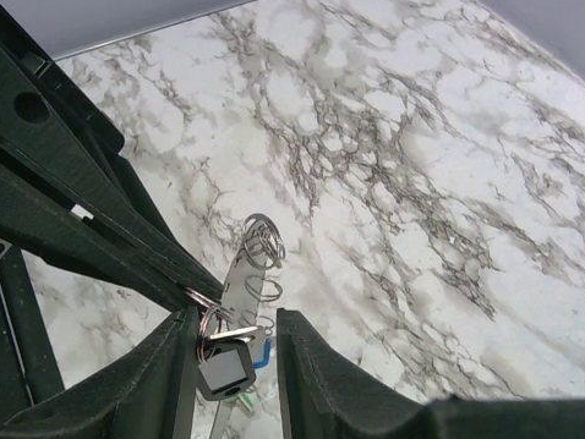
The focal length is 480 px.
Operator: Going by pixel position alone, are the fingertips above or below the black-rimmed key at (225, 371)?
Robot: above
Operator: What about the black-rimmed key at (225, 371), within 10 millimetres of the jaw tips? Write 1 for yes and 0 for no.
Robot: 0
